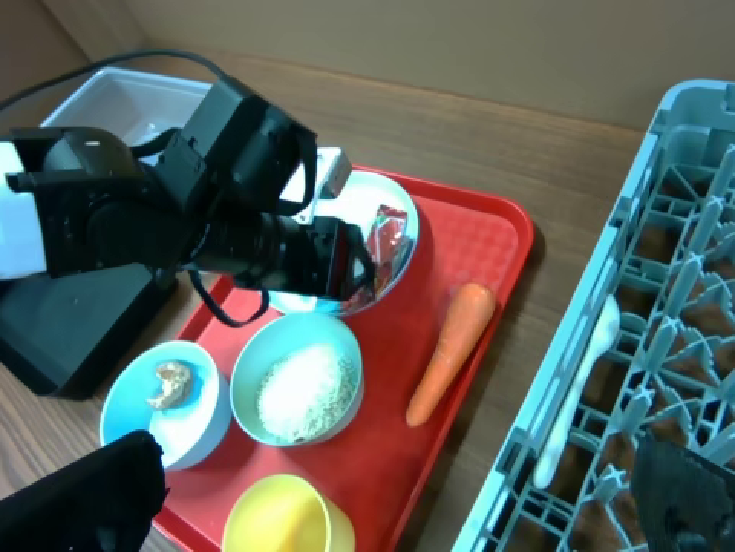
lateral delta fingertips to the white utensil seen at (607,327)
Answer in m.
0.158 meters to the right
how far do I still have to push forward to be even with the white utensil seen at (607,327)
Answer in m.
0.255 meters
Gripper needs to go left or right to reach the bowl seen at (189,427)?
left
remaining fingertip advance to the bowl seen at (189,427) in m?
0.288 meters
